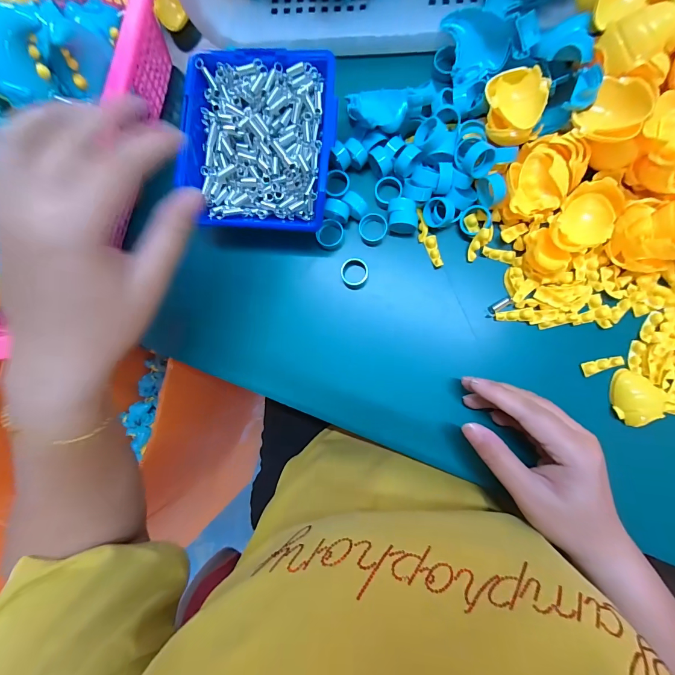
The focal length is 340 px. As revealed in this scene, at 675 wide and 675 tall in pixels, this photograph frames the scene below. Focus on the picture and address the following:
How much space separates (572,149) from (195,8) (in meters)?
0.340

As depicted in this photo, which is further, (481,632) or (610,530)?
(610,530)

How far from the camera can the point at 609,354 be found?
29.2cm

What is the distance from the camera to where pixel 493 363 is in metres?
0.303

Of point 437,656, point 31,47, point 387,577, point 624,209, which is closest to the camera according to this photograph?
point 437,656

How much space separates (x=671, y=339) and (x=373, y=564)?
0.294m

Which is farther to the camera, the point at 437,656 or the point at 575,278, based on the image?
the point at 575,278

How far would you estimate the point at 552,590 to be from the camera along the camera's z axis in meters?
0.193

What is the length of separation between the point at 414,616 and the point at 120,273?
0.239 m

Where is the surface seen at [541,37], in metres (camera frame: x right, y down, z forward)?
(0.164, -0.241, 0.276)

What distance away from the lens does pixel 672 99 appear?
24.1cm

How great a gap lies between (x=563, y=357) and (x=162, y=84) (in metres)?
0.449

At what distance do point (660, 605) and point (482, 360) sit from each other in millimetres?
205

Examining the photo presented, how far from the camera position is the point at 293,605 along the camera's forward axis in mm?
179

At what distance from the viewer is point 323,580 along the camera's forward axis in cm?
19.0

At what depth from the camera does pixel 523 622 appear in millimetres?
181

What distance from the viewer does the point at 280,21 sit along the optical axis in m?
0.326

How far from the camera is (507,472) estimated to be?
24.7 centimetres

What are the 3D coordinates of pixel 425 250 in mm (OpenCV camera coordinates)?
(81, -80, 315)

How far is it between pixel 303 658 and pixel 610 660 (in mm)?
149

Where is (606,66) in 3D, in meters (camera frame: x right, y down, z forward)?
(0.194, -0.195, 0.247)

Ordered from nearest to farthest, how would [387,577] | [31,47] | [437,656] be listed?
[437,656] → [387,577] → [31,47]

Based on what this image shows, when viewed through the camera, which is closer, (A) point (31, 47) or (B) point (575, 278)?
(A) point (31, 47)
